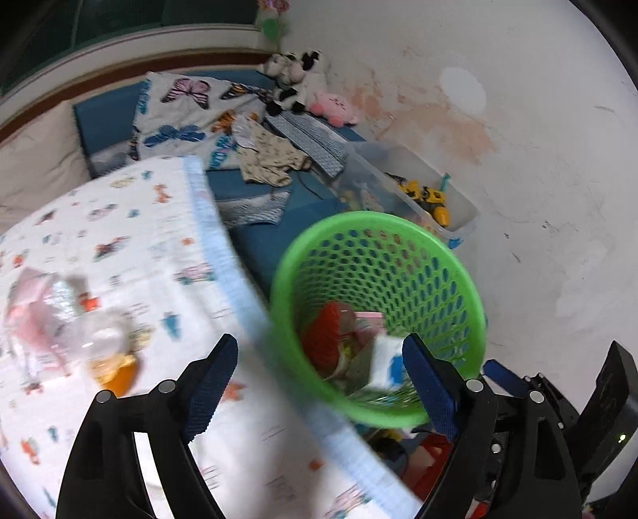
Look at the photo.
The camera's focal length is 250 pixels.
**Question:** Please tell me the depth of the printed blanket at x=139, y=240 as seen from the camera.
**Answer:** 0.252 m

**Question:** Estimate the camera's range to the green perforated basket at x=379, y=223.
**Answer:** 0.328 m

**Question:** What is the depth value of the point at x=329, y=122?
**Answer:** 0.919 m

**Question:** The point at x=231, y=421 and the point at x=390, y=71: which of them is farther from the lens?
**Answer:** the point at x=390, y=71

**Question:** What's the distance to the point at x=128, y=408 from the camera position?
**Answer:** 0.055 m

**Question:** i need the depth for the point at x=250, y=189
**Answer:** 0.823 m

